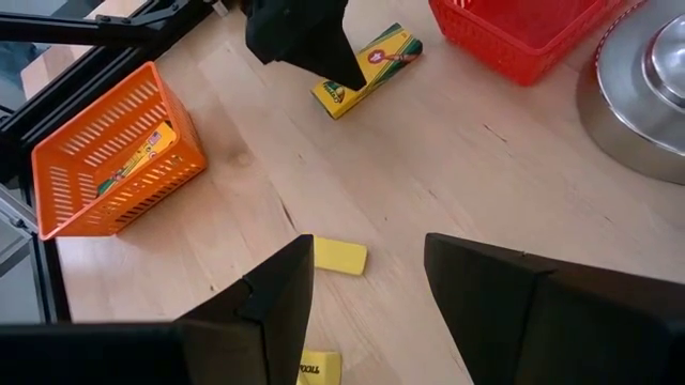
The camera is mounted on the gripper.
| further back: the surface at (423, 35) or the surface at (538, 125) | The surface at (423, 35). |
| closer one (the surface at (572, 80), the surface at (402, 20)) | The surface at (572, 80). |
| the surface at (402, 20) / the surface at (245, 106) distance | 0.17 m. |
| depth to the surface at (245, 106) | 0.35 m. |
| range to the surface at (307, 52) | 0.23 m. |
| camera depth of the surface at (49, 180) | 0.33 m. |
